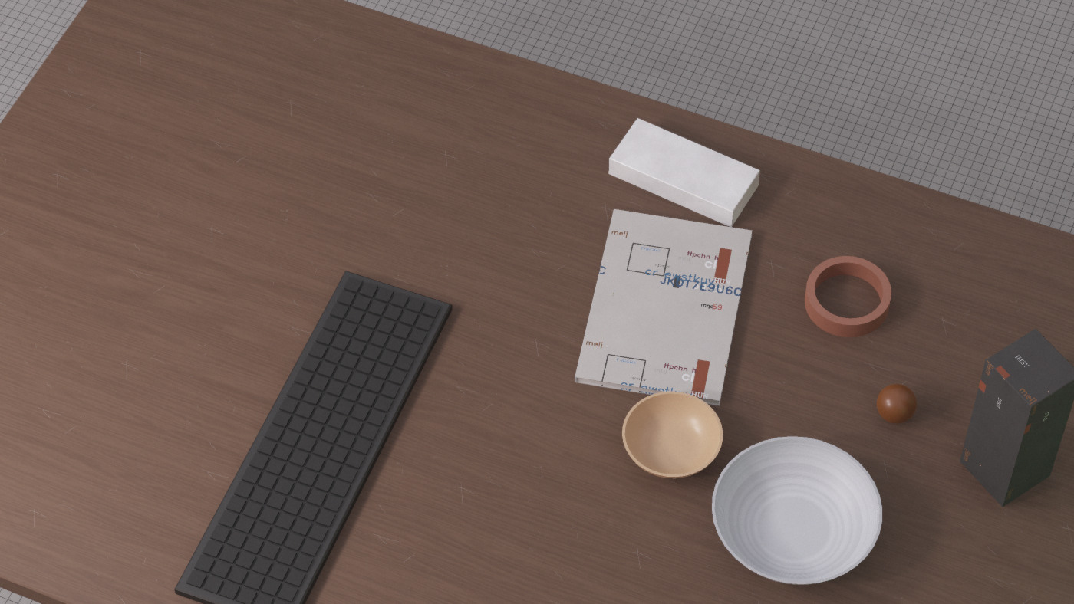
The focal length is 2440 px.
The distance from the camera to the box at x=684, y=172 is 2.80 metres.
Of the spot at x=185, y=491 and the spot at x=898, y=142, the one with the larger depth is the spot at x=898, y=142.
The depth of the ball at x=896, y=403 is 2.61 metres.
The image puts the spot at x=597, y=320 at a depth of 2.71 metres.
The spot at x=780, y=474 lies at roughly 2.59 metres from the camera.
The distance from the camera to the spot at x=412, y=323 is 2.70 metres.
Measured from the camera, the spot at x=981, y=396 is 2.50 metres away.
